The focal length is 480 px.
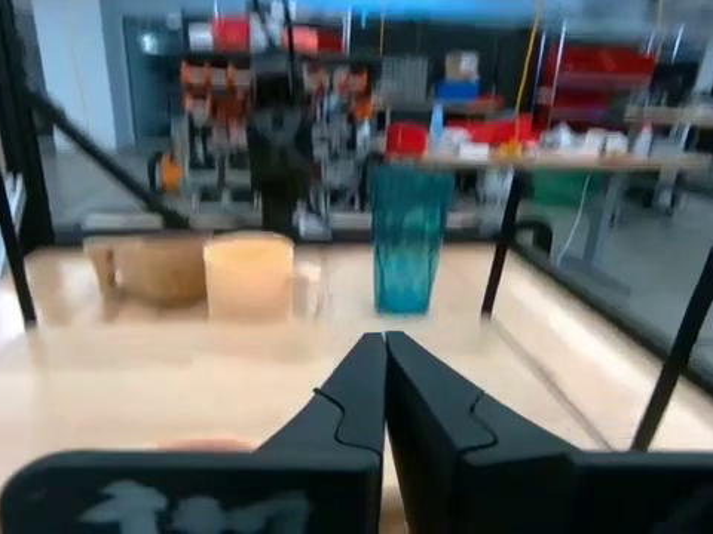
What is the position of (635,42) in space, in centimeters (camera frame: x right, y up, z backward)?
(215.8, 174.8, -380.2)

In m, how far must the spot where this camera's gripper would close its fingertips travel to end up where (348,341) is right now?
0.288

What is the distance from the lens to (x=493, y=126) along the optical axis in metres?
2.606

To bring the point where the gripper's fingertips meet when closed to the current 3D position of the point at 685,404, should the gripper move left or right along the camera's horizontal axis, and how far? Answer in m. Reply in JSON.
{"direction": "right", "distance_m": 0.266}

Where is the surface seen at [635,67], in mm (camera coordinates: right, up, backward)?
(2142, 1541, -3776)

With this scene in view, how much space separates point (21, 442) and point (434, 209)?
15.36 inches

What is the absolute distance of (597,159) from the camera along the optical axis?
2.527 m

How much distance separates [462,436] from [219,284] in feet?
1.306

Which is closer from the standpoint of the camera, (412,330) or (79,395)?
(79,395)

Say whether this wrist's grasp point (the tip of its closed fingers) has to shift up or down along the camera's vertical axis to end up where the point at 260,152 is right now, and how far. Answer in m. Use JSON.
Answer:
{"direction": "up", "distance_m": 0.153}

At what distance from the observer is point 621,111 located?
3.813 meters

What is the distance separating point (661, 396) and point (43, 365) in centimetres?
39.4

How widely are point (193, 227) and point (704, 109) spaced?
12.666 ft

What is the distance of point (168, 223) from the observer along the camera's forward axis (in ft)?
2.328

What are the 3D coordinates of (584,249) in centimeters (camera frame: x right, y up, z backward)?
(149.0, 11.2, -320.8)

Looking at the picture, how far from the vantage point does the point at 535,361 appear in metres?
0.463

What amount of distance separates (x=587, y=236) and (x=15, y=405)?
3392mm

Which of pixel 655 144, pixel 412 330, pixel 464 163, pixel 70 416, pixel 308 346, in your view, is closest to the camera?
pixel 70 416

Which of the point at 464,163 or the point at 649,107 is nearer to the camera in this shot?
the point at 464,163

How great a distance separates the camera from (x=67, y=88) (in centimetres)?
445.3

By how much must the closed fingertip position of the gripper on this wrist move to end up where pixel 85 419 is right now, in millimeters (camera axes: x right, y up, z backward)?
(-174, -75, -179)

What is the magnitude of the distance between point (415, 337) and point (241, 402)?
159 mm

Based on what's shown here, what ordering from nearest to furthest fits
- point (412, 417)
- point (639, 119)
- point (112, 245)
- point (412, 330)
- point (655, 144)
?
point (412, 417)
point (412, 330)
point (112, 245)
point (655, 144)
point (639, 119)

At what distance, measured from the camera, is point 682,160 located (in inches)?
103.03

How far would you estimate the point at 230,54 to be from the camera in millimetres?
2106

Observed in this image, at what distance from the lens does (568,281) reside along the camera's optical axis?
2.022 feet

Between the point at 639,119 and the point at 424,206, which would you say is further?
the point at 639,119
